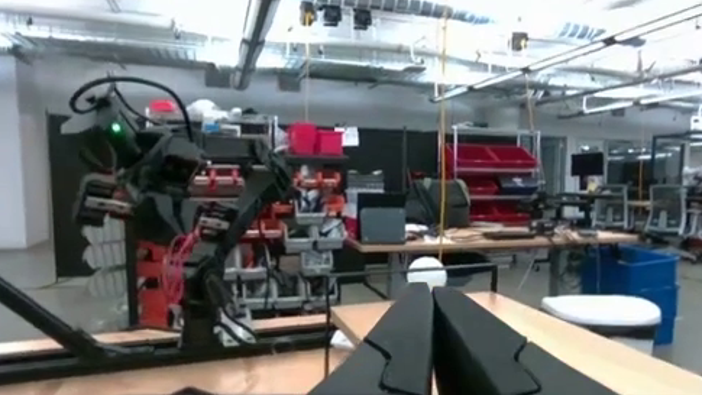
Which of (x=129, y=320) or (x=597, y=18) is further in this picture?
(x=597, y=18)

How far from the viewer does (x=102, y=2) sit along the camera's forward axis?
413.8 cm

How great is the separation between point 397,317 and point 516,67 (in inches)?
215.37

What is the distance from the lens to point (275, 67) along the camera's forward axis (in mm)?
4848

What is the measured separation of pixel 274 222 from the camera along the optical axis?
7.730ft

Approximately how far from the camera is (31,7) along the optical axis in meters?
3.990

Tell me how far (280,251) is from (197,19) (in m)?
2.886

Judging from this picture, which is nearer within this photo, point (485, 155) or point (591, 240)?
point (591, 240)

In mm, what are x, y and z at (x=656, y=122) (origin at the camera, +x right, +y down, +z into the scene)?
(3550, -878, 5211)

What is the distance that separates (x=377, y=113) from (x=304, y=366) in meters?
4.579

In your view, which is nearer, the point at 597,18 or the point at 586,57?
the point at 597,18

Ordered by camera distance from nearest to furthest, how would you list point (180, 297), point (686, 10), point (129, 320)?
point (180, 297) → point (129, 320) → point (686, 10)

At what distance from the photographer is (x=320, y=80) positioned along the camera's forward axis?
4.996 m

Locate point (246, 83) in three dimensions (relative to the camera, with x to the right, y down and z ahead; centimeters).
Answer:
(-102.4, -112.8, 477.5)

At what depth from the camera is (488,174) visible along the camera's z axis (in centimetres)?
528.3

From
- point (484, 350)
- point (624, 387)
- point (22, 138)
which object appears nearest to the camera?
point (484, 350)

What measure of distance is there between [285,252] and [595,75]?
440.9 centimetres

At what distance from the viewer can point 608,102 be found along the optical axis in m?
5.150

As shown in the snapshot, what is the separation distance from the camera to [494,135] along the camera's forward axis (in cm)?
525.8

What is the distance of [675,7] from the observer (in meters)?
4.078

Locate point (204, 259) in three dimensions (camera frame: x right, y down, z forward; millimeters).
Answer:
(-209, 90, 683)

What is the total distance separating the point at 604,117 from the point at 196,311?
18.310 ft

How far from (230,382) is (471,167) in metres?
4.903
